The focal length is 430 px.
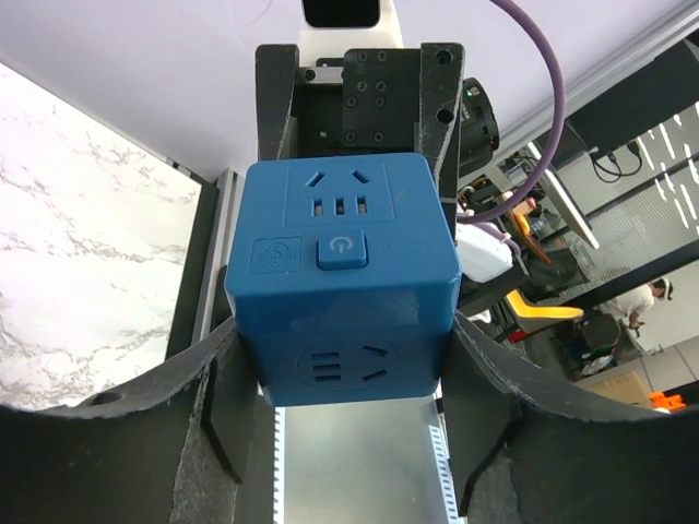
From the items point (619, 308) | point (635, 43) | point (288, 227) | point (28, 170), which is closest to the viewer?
point (288, 227)

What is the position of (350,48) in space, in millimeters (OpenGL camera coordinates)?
(-3, 117, -233)

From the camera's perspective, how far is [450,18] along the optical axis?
1.874 feet

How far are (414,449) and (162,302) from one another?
467 millimetres

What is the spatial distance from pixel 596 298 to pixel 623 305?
34.1 cm

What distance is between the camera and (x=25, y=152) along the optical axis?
17.88 inches

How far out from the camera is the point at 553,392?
75 millimetres

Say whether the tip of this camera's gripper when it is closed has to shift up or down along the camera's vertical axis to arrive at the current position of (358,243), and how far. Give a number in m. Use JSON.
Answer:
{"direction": "up", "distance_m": 0.024}

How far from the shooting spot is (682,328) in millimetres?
3842

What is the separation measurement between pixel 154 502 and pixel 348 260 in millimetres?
62

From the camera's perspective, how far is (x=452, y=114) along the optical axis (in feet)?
0.648

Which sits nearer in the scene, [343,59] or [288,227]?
[288,227]

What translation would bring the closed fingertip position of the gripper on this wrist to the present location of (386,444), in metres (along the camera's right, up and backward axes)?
(0.048, -0.262, -0.510)

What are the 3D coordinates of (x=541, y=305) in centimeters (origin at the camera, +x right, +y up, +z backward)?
(164.6, -37.0, -379.1)

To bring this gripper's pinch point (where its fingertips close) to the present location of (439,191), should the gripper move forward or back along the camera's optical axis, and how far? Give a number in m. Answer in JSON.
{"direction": "forward", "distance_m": 0.064}

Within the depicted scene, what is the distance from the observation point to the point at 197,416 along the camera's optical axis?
0.287 feet

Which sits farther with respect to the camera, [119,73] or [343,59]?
[119,73]

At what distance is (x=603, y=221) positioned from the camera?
415.5cm

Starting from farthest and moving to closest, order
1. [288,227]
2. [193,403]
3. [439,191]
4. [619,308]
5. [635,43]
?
[619,308] → [635,43] → [439,191] → [288,227] → [193,403]

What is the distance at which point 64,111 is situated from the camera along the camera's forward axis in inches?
20.51

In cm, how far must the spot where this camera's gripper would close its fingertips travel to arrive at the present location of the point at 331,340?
3.6

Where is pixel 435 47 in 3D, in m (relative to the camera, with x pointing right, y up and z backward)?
(0.038, 0.104, -0.205)

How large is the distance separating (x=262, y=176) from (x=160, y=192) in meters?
0.504

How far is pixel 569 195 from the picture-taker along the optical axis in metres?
0.925

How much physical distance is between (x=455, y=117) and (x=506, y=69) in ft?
1.713

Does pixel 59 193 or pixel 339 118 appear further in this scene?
pixel 59 193

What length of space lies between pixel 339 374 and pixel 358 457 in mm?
534
